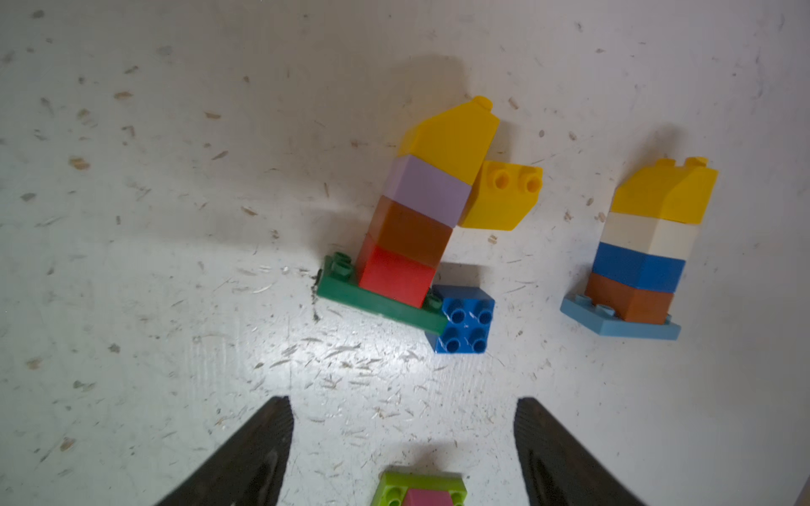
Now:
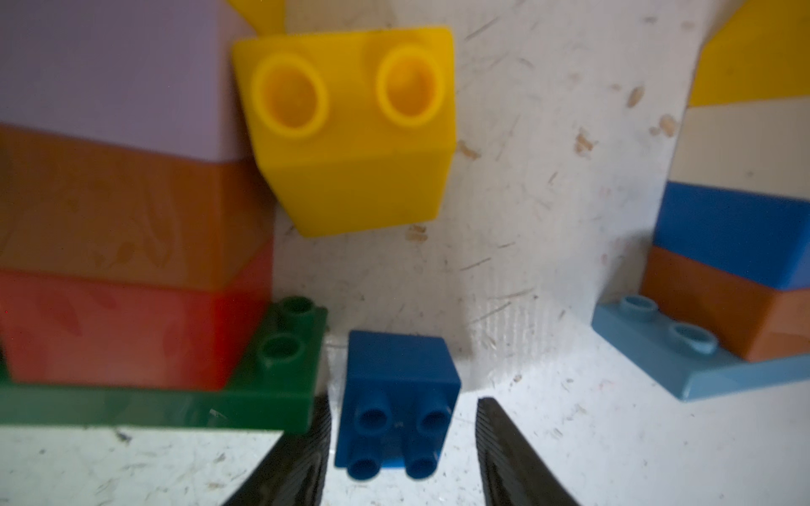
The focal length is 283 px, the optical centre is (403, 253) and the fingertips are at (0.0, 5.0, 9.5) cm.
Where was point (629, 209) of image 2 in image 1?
[583, 252]
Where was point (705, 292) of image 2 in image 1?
[611, 291]
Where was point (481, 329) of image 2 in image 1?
[509, 298]
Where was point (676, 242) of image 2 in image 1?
[601, 269]
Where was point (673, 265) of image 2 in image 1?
[599, 281]
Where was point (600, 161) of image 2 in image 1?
[573, 225]
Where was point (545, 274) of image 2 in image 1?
[543, 275]
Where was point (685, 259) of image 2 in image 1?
[604, 277]
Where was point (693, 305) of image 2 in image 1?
[607, 298]
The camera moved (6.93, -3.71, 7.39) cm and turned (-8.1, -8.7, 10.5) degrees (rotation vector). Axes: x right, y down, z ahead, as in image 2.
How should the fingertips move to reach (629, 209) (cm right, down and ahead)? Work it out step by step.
Match in image 1: (583, 252)
Lens distortion: small, but non-square pixels can throw off triangulation
Depth: about 8.7 cm
Right of the camera = (x - centre x) * depth / focal length = (629 - 403) * 8.7 / 283 = 6.9 cm
Down from the camera = (y - centre y) * depth / focal length = (209 - 253) * 8.7 / 283 = -1.4 cm
From the fingertips = (right, down, depth) - fingertips = (6.9, -1.4, 8.7) - (0.0, 5.0, 9.5) = (6.9, -6.4, -0.8) cm
Between the fingers? no
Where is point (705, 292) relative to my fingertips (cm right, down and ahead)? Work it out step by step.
Match in image 1: (611, 291)
Lens distortion: small
With the camera's turn undone = (611, 291) rotated by (8.1, 8.7, -10.5) degrees = (686, 205)
Shift in y = 205 - 292 = -87 px
Pixels from centre = 205 - 253 = -48 px
Depth = (focal length * move down - pixels from centre * move ahead) / shift = (283 * (-3.71) - (-48) * 7.39) / (-87) = (-1049.93 - (-354.72)) / (-87) = -695.21 / (-87) = 8.0 cm
Right of the camera = (x - centre x) * depth / focal length = (705 - 403) * 8.0 / 283 = 8.5 cm
Down from the camera = (y - centre y) * depth / focal length = (292 - 253) * 8.0 / 283 = 1.1 cm
From the fingertips = (right, down, depth) - fingertips = (8.5, 1.1, 8.0) - (0.0, 5.0, 9.5) = (8.5, -3.9, -1.5) cm
Between the fingers? no
